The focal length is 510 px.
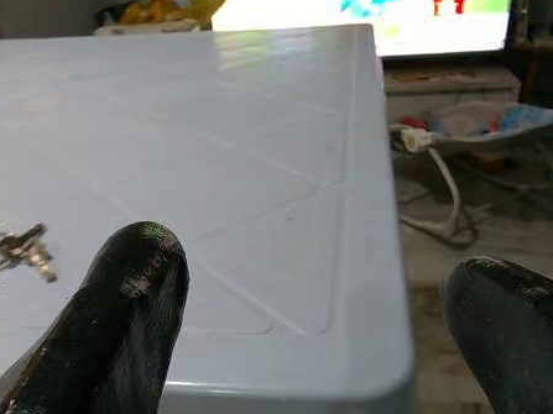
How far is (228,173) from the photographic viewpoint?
40.3 centimetres

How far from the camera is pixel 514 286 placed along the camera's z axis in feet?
0.268

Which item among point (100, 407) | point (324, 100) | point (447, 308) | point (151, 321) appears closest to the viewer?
point (100, 407)

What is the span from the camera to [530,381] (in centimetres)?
7.5

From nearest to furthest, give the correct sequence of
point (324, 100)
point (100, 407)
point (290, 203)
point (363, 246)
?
point (100, 407) < point (363, 246) < point (290, 203) < point (324, 100)

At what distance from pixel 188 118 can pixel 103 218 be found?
198mm

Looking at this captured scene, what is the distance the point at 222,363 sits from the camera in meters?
0.228

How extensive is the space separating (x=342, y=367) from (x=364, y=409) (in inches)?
0.78

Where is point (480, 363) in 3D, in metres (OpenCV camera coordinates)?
(0.038, 0.029, 0.092)

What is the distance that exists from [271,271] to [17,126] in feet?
1.358

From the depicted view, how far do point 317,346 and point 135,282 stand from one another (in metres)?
0.164

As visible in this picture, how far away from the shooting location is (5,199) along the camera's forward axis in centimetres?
40.8

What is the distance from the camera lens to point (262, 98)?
0.565 metres

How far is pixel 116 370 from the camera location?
65 mm

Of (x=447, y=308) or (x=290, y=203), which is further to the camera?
(x=290, y=203)

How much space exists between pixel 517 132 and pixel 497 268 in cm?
139.0

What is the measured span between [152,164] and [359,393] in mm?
294

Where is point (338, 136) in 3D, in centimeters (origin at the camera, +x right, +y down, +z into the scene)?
(5.3, -6.0, 44.4)

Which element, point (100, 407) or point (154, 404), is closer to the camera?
point (100, 407)

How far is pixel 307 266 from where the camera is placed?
28.3 centimetres

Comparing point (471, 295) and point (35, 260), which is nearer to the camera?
point (471, 295)

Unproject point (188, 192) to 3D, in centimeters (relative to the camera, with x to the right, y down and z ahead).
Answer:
(-6.6, -1.1, 38.4)

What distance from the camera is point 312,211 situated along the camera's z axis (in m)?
0.336
